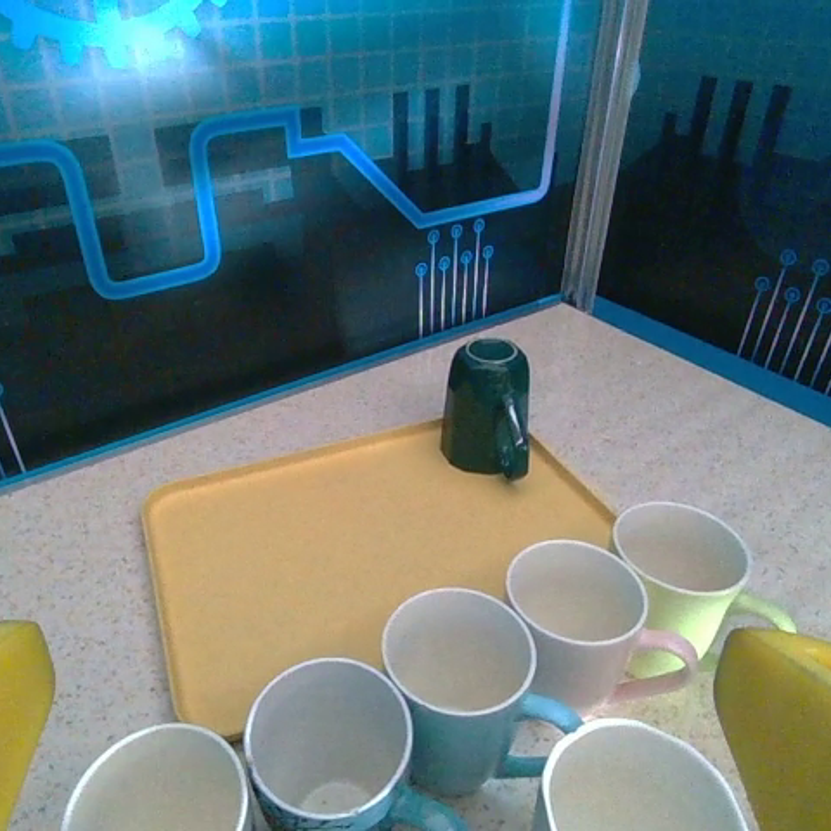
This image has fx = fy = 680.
1. What forward advance puts the fingertips level with the white mug at 172,778, in centimetres?
14.6
2. Is the white mug at 172,778 positioned to the left or right of the gripper in this frame?
left
3. Hand frame: the white mug at 172,778's up/down offset from the tool axis, in centimetres? Positive means down.
24.1
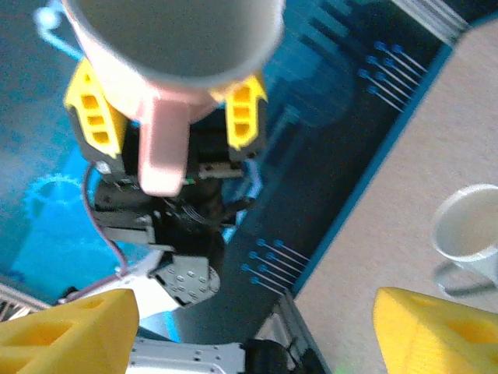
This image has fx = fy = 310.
4. What forward advance puts the fingertips level with the pale mug at 465,220, in centimetres?
20.9
5. Is the pale mug at 465,220 positioned to the left or right of the gripper in this frame?
right
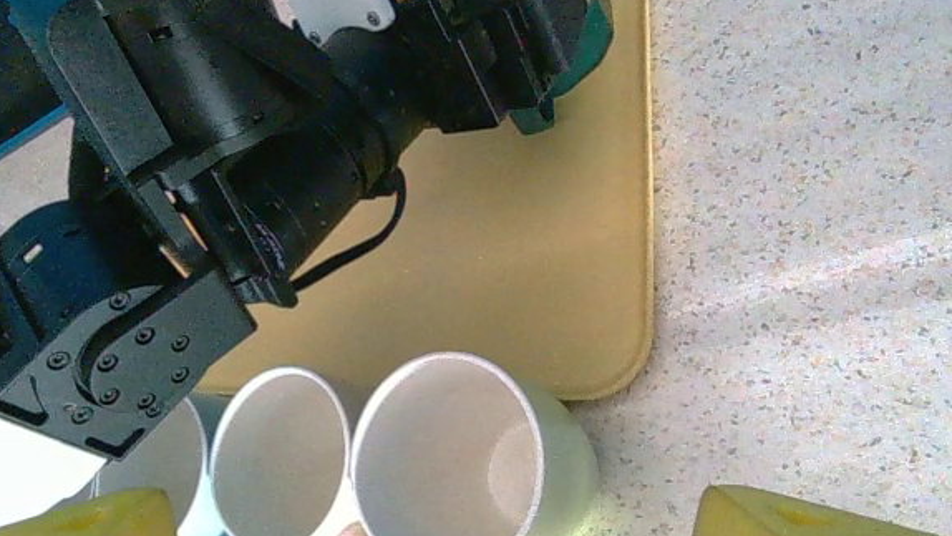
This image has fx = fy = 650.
6. What forward advance puts the fingertips level with the mug at 475,470, in centimetres?
18.6
7. Is the yellow plastic tray at 514,263 positioned to the left or right of the gripper in this frame?
right
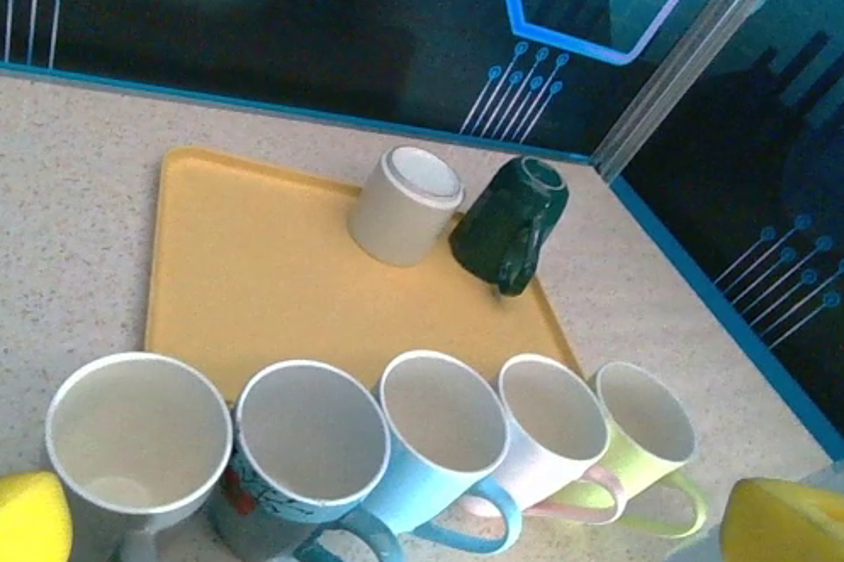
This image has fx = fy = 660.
8. What forward advance puts the fingertips level with the pink-handled mug at 559,423, in centimetres?
28.9
9. Is the lime-green mug at 639,457 positioned to the left or right of the gripper in this frame?
right
